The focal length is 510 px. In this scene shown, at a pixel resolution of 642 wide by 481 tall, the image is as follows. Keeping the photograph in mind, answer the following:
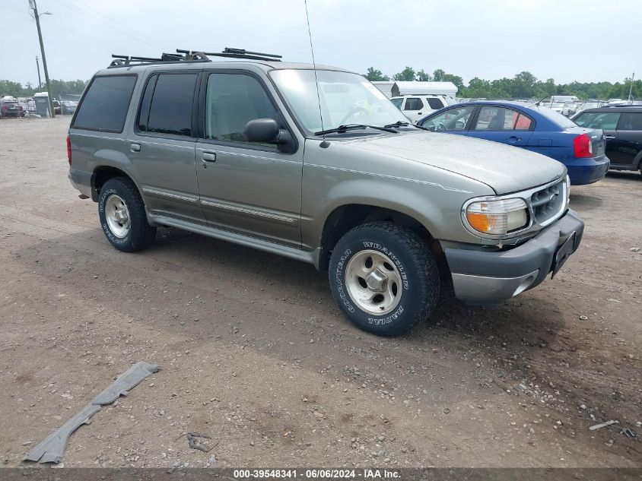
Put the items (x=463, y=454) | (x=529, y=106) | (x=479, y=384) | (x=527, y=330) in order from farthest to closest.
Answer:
(x=529, y=106), (x=527, y=330), (x=479, y=384), (x=463, y=454)

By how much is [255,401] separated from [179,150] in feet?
8.61

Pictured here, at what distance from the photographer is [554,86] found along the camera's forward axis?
76653mm

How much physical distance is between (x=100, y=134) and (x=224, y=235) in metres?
2.05

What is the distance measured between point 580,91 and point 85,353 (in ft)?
275

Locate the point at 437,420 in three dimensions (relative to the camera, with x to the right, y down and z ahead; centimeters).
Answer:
(66, 103, 289)

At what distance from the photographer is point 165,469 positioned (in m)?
2.51

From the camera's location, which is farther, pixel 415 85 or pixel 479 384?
pixel 415 85

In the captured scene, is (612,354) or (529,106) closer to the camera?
(612,354)

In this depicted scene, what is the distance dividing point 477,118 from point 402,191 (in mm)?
5582

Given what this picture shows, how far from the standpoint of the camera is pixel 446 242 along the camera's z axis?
11.0 ft

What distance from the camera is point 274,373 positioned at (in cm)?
335

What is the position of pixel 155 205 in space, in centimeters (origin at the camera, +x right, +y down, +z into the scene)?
(-170, -36, 521)

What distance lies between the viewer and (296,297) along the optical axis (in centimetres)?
456

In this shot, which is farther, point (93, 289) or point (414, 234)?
point (93, 289)

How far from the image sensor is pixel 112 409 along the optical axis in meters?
2.98

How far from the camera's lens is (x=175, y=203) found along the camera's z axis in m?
4.98

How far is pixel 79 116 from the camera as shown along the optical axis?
19.2 feet

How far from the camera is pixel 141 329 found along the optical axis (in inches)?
156

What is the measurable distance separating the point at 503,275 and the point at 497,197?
1.61 ft

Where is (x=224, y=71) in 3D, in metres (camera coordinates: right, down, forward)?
(-0.85, -1.49, 4.46)

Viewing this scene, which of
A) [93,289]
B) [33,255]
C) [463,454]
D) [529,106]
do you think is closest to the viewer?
[463,454]

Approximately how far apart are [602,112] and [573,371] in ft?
30.4
